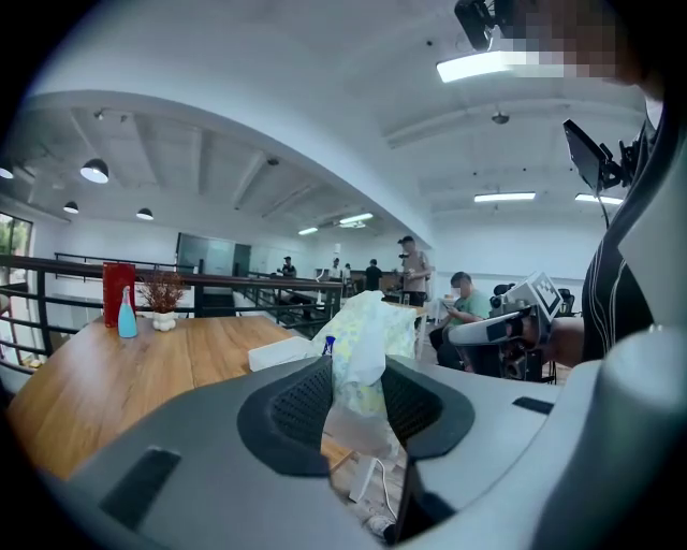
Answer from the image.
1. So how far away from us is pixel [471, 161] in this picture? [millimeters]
I'd estimate 2375 millimeters.
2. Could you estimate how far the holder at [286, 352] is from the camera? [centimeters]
48.9 centimeters, roughly.
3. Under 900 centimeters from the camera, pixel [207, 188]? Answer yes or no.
yes
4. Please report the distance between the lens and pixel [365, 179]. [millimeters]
It's roughly 2064 millimeters from the lens.
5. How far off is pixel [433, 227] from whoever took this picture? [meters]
Around 4.451 meters.
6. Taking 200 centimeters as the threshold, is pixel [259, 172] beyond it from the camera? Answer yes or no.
yes
